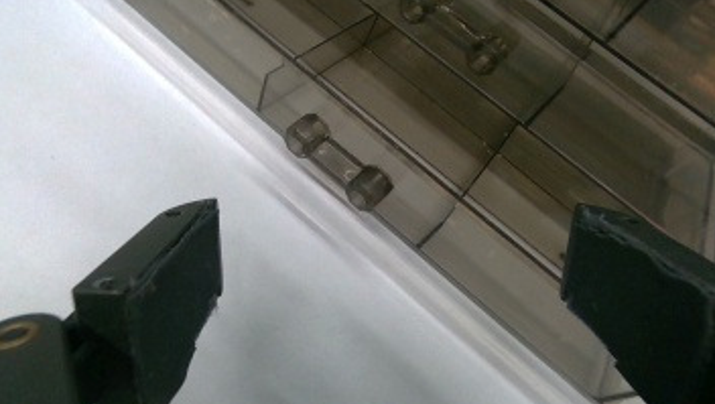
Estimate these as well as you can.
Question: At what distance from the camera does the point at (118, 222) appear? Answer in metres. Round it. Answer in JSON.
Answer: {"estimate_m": 0.12}

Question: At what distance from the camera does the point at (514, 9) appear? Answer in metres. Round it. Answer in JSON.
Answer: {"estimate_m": 0.12}

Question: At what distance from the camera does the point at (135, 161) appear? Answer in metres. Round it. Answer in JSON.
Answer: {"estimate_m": 0.13}

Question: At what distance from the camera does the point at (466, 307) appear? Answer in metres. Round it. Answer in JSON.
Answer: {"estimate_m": 0.14}

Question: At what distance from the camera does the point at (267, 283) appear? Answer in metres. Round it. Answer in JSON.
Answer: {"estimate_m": 0.12}

